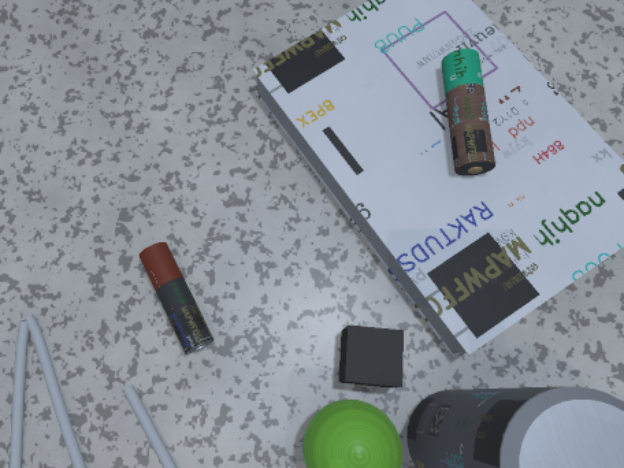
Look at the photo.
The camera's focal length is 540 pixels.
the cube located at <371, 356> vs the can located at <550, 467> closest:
can
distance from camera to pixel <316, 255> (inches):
13.0
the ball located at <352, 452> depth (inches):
10.0
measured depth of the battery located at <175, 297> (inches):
11.7
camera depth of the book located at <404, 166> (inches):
12.7
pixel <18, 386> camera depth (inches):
11.4
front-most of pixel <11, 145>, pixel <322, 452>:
pixel <322, 452>
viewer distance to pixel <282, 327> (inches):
12.4
